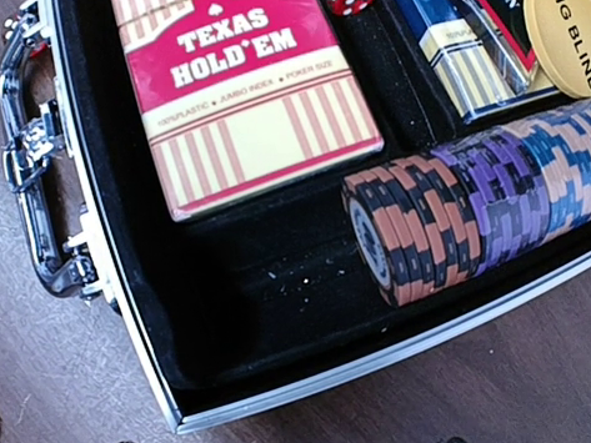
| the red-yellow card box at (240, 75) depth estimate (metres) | 0.122 |
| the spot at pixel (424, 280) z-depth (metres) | 0.102 |
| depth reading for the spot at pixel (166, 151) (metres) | 0.119 |
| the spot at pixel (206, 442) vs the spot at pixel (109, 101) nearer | spot at pixel (109, 101) |
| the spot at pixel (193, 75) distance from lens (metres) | 0.121 |
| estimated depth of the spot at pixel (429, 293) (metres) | 0.107 |
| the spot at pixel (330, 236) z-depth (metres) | 0.137 |
